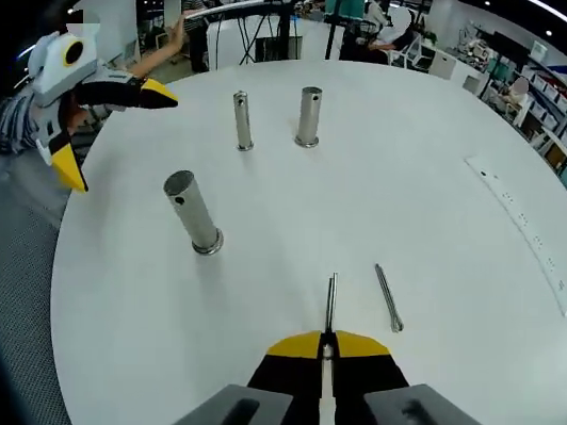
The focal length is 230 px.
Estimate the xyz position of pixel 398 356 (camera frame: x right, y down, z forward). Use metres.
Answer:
(0.075, 0.098, 0.115)

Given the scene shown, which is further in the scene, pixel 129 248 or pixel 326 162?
pixel 326 162

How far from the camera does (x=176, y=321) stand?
0.133 m

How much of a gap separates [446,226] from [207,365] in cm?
23.9

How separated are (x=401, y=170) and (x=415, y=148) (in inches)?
2.62

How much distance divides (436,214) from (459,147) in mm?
196

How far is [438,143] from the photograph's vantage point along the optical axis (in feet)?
0.901

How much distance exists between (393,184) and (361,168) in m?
0.038

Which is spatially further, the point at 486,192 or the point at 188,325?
the point at 486,192

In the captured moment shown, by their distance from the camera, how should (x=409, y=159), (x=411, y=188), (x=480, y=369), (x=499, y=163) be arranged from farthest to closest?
(x=499, y=163) → (x=409, y=159) → (x=411, y=188) → (x=480, y=369)

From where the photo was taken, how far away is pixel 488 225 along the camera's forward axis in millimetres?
182

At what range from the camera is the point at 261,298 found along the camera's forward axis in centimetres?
14.5

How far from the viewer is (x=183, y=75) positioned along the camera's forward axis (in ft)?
8.639

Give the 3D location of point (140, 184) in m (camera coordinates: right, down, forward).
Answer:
(-0.161, -0.034, 0.214)

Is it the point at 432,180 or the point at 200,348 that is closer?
the point at 200,348

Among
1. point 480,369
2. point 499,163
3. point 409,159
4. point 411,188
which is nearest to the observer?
point 480,369

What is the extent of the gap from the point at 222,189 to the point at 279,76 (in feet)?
1.041

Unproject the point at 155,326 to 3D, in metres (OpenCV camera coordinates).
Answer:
(-0.097, 0.079, 0.129)

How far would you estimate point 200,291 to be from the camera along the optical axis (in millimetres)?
147

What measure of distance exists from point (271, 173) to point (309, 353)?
169 mm

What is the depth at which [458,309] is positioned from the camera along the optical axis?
5.12 inches

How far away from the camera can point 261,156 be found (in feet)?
0.766

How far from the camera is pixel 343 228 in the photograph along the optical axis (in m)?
0.179
